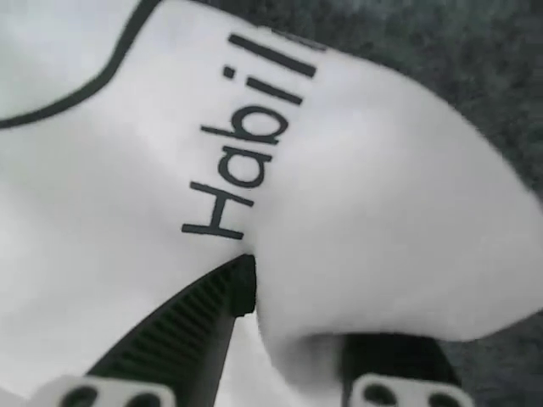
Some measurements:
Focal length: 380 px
From where the picture was taken, the spot at column 386, row 22 is about 3.9 inches away.
From the lens, the spot at column 521, row 15 is about 3.8 inches away.
Along the camera's viewing axis, the spot at column 41, row 290 is 5.9 inches out.
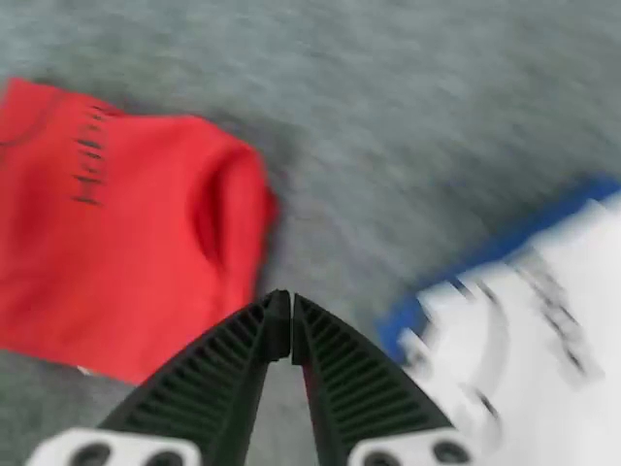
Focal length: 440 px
From where the picture was taken, the red shirt at column 125, row 252 is about 10.7 inches away.
From the lens, the white garment at column 543, row 330 is about 8.6 inches away.
Along the camera's viewing axis, the blue cloth at column 455, row 282 is 9.4 inches out.
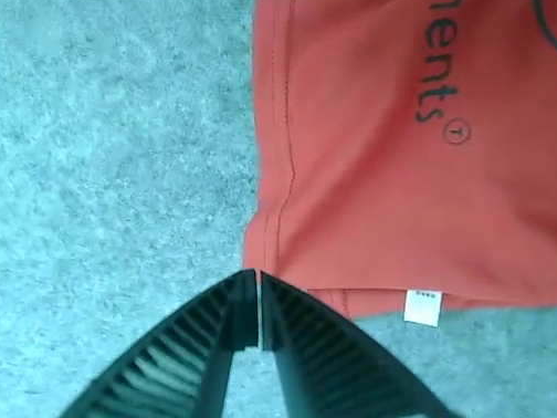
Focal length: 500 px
From where the picture was taken, the small white label at column 422, row 306 is about 8.7 inches away.
From the lens, the spot at column 109, row 157 is about 10.2 inches away.
Along the camera's viewing axis, the spot at column 471, row 121 is 7.4 inches out.
